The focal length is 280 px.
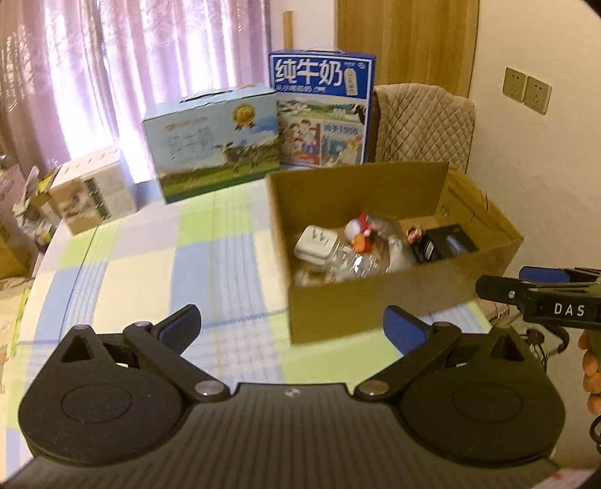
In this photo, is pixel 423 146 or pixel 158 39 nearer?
pixel 423 146

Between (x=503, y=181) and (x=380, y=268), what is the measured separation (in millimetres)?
638

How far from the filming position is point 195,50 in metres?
1.09

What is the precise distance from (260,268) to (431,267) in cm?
26.0

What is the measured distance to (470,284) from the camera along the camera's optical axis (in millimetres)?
325

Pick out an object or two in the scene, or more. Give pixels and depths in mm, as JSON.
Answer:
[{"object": "counter", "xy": [123, 271], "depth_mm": 432}, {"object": "black flat box", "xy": [447, 242], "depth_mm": 403}, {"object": "open cardboard box", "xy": [360, 304], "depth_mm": 293}, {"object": "tall dark blue milk box", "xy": [320, 109], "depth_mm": 555}, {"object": "light blue milk box", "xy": [212, 141], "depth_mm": 521}, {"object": "white plug block", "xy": [314, 244], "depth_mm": 423}]

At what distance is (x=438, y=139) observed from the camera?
731mm

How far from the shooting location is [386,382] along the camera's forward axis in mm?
62

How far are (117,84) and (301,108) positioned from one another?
112.3 cm

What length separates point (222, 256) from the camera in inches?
18.04

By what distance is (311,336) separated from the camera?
32.9 cm

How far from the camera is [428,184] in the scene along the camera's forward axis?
18.24 inches

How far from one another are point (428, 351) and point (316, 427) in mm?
46

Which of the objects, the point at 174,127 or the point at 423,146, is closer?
the point at 174,127

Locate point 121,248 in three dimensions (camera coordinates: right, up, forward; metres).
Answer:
(-0.334, -0.016, 0.473)

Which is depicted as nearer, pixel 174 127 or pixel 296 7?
pixel 174 127

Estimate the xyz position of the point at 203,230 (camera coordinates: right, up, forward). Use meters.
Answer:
(-0.169, 0.019, 0.505)

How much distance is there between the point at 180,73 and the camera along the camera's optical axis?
45.50 inches
